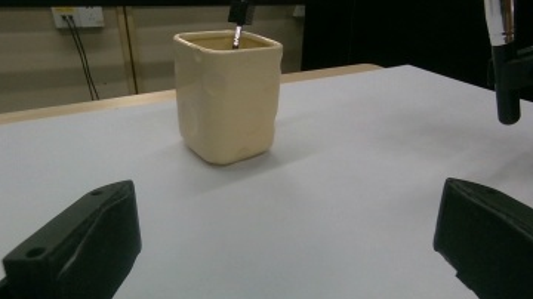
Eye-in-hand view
<question>Teleop here, how wide is the beige cup near x=227, y=77 so I can set the jaws? A rough figure will do. Reply in plain English.</question>
<answer>I'd put it at 10 cm.</answer>
<question>The beige cup near x=227, y=77 length? A rough figure will do. Reply in plain English.</question>
<answer>Maybe 14 cm.</answer>
<question>What's the range from the camera to the beige cup near x=227, y=77? A rough figure will do. Reply in plain English.</question>
<answer>The beige cup near x=227, y=77 sits about 26 cm away.</answer>
